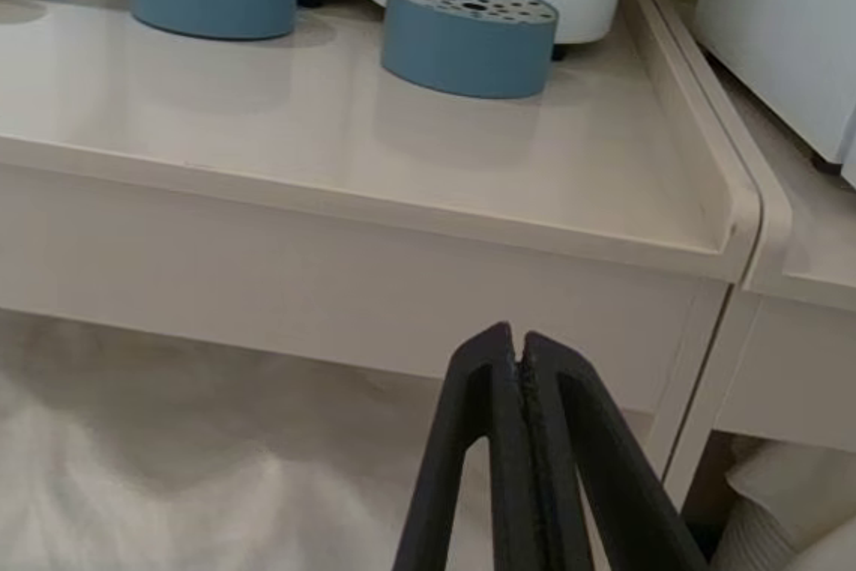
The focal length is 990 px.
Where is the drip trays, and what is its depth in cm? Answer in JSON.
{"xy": [470, 36], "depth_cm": 62.8}
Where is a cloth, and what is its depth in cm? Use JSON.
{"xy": [44, 528], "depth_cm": 76.1}
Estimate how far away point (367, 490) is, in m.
0.757
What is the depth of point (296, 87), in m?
0.611
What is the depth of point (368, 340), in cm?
53.9
